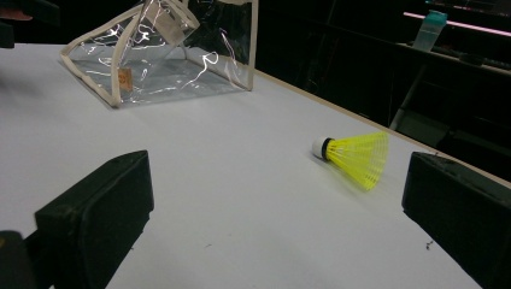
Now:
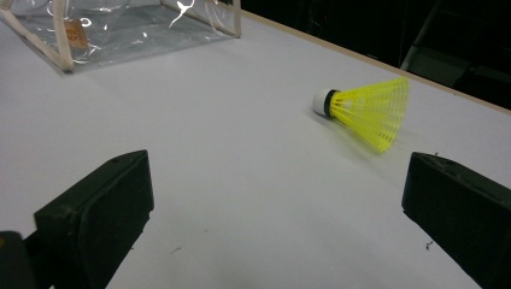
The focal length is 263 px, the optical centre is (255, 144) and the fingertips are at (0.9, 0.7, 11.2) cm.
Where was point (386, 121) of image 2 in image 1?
[371, 165]
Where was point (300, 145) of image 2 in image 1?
[302, 179]
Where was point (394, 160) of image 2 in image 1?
[378, 197]
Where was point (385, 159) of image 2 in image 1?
[370, 196]
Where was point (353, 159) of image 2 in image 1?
[345, 194]
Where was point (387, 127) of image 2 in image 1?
[372, 170]
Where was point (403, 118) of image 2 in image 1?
[384, 164]
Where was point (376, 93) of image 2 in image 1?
[363, 142]
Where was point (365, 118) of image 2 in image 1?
[354, 162]
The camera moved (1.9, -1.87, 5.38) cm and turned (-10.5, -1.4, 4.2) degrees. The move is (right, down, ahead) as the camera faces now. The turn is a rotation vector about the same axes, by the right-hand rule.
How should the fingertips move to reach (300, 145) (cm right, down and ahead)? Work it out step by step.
Same point in image 1: (302, 179)
Lens distortion: small
Corrected for the turn = (302, 179) rotated by (10.5, 1.4, -4.2) degrees = (309, 127)
Shift in y = 127 − 145 = -18 px
Pixels from centre = 127 − 144 = -17 px
Depth = (focal length × move down − pixels from centre × move ahead) ÷ shift = (263 × (-1.87) − (-17) × 5.38) ÷ (-18) = (-491.81 − (-91.46)) ÷ (-18) = -400.35 ÷ (-18) = 22.2 cm
Right of the camera = (x − centre x) × depth ÷ focal length = (300 − 255) × 22.2 ÷ 263 = 3.8 cm
Down from the camera = (y − centre y) × depth ÷ focal length = (145 − 144) × 22.2 ÷ 263 = 0.1 cm
From the fingertips = (right, down, depth) − fingertips = (3.8, 0.1, 22.2) − (0.9, 0.7, 11.2) = (2.9, -0.6, 11.0) cm
Between the fingers? no
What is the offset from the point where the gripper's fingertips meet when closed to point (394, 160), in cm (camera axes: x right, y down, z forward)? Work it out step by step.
Same point in image 1: (378, 197)
Lens distortion: small
Corrected for the turn = (378, 197) rotated by (10.5, 1.4, -4.2) degrees = (386, 139)
Shift in y = 139 − 160 = -21 px
Pixels from centre = 139 − 144 = -5 px
Depth = (focal length × move down − pixels from centre × move ahead) ÷ shift = (263 × (-1.87) − (-5) × 5.38) ÷ (-21) = (-491.81 − (-26.9)) ÷ (-21) = -464.91 ÷ (-21) = 22.1 cm
Right of the camera = (x − centre x) × depth ÷ focal length = (394 − 255) × 22.1 ÷ 263 = 11.7 cm
Down from the camera = (y − centre y) × depth ÷ focal length = (160 − 144) × 22.1 ÷ 263 = 1.3 cm
From the fingertips = (right, down, depth) − fingertips = (11.7, 1.3, 22.1) − (0.9, 0.7, 11.2) = (10.8, 0.6, 10.9) cm
Between the fingers? no
